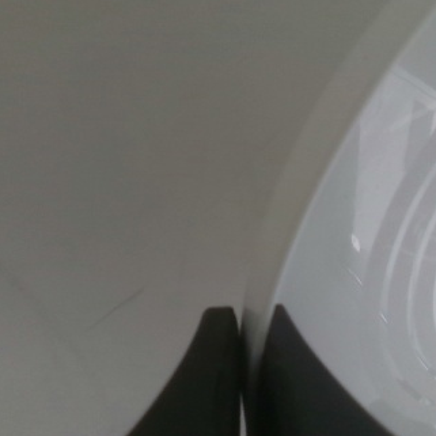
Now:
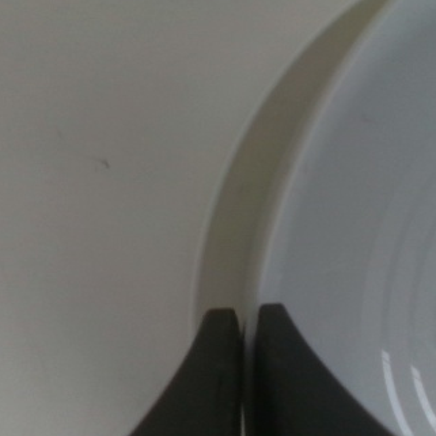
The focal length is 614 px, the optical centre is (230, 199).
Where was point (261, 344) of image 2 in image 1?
on the gripper
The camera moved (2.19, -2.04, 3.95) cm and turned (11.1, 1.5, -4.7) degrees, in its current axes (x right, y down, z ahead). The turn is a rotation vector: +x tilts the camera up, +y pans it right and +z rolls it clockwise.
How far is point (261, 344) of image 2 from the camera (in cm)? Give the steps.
Match in image 1: it moves with the camera, so can't triangulate
Depth ≈ 10.0 cm
